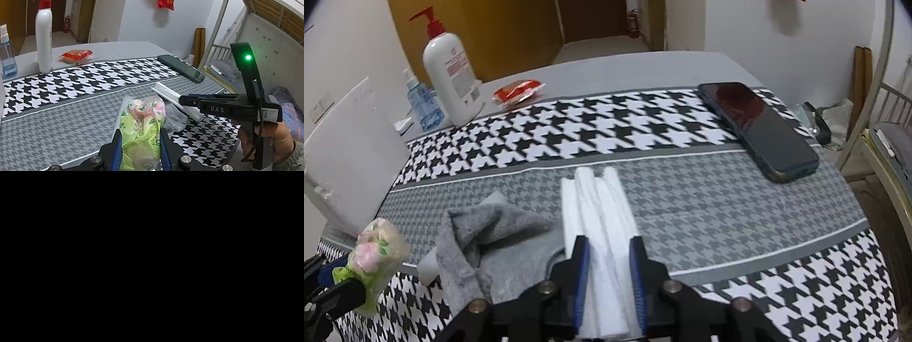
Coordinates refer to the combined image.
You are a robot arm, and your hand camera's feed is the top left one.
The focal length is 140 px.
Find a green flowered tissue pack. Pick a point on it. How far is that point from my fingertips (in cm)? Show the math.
Where the fingertips would meet: pixel (140, 132), depth: about 13.1 cm
Green flowered tissue pack: pixel (141, 134), depth: about 11.0 cm
Forward = object depth - fingertip depth = 11.0 - 13.1 = -2.1 cm
Right of the fingertips: about 0.1 cm
Down from the fingertips: about -0.4 cm
Distance = sqrt(forward^2 + right^2 + down^2) = sqrt((-2.1)^2 + 0.1^2 + (-0.4)^2) = 2.1 cm
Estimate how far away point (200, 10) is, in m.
1.73
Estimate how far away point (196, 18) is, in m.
1.79
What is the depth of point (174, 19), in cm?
157.3
